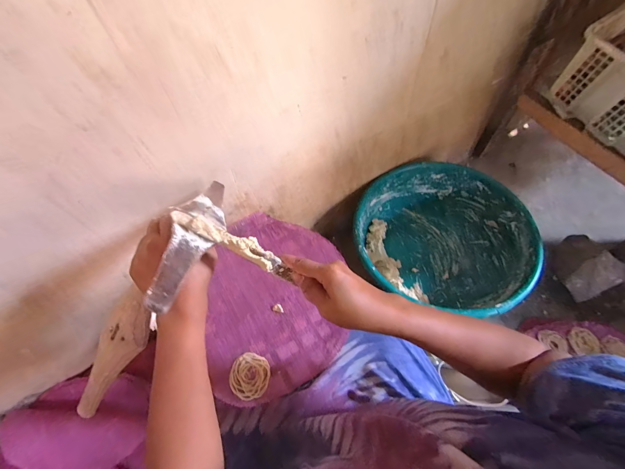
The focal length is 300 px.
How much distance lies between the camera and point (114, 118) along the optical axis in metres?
0.400

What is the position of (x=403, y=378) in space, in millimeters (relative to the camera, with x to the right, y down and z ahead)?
(176, 279, 591)

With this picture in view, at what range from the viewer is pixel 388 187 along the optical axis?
0.887 meters

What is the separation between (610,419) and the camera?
22.4cm

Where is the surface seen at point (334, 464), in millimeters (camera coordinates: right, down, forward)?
(24, 249, 329)

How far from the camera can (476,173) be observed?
0.829 meters

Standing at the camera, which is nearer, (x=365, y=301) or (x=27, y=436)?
(x=365, y=301)

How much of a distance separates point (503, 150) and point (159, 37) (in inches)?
42.04

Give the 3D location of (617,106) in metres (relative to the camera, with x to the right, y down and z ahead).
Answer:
(0.649, -0.273, 0.648)

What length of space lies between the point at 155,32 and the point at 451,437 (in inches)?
20.77

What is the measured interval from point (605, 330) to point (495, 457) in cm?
81.3

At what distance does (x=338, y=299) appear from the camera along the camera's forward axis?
346 mm

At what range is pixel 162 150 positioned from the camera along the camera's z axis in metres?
0.461

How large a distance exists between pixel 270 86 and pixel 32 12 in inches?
10.84

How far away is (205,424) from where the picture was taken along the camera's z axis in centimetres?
35.8

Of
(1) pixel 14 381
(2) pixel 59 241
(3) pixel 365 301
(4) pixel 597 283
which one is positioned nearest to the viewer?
(3) pixel 365 301

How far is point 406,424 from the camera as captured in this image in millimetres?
323

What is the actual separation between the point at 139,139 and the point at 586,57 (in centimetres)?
87.8

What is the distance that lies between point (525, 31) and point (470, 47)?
20.2 cm

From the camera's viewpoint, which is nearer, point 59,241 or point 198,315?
point 198,315

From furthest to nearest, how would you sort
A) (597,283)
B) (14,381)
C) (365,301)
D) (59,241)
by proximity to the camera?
(597,283) > (14,381) > (59,241) > (365,301)

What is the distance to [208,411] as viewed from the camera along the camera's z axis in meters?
0.366

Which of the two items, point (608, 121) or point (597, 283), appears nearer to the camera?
point (608, 121)
